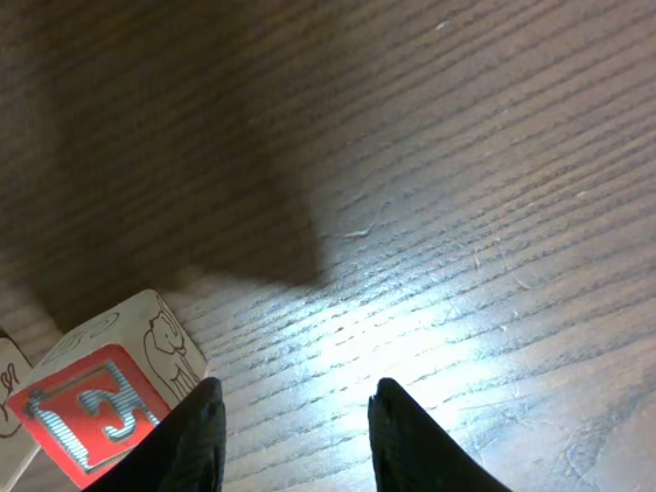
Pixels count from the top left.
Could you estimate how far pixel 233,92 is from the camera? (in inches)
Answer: 4.1 in
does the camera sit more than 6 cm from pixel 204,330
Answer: yes
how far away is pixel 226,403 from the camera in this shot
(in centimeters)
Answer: 13.0 cm
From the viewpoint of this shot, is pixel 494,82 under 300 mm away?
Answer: yes
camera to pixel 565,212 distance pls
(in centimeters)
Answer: 12.5 cm
